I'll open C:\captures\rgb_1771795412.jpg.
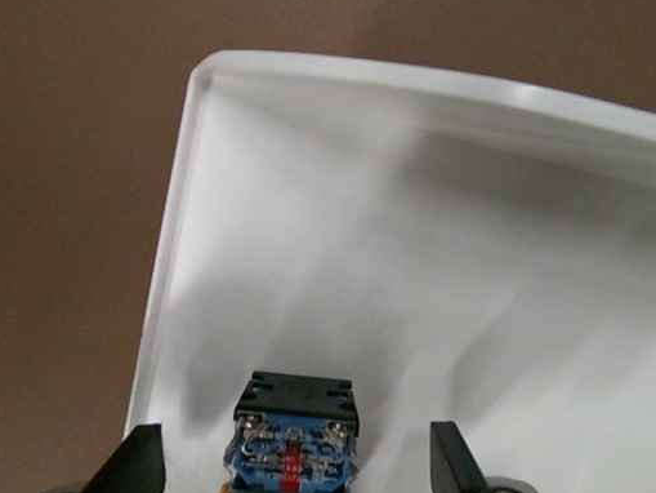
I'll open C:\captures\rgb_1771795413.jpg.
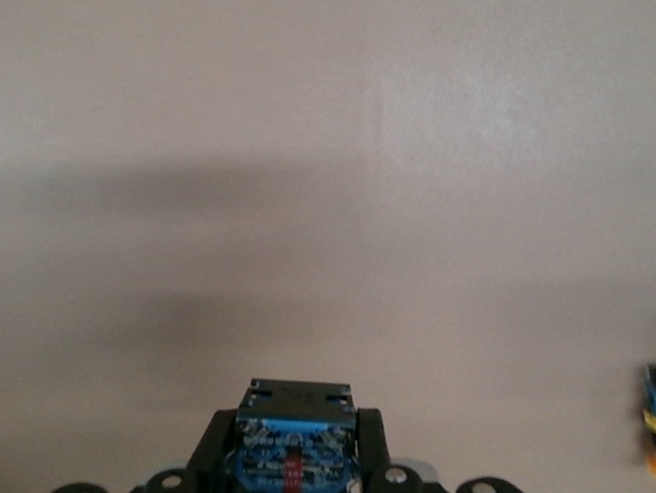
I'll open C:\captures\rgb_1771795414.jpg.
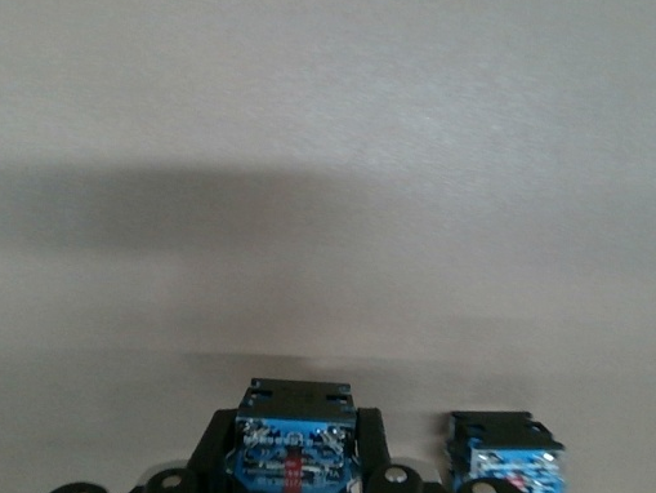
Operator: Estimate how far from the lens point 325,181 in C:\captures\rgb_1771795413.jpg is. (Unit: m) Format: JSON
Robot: {"value_m": 0.311}
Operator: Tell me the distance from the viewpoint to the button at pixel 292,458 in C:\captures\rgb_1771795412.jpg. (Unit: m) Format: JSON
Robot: {"value_m": 0.142}
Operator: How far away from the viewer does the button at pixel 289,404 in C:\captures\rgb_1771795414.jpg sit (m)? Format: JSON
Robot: {"value_m": 0.149}
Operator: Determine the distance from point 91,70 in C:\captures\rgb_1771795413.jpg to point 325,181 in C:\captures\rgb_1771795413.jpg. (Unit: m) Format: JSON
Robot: {"value_m": 0.155}
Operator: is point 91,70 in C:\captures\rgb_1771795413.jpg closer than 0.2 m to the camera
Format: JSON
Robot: {"value": false}
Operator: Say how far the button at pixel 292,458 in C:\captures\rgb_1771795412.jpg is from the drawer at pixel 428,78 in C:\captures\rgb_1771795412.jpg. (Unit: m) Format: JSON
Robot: {"value_m": 0.108}
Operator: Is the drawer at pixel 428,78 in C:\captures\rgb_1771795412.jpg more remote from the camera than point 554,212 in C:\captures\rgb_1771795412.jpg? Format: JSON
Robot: {"value": false}
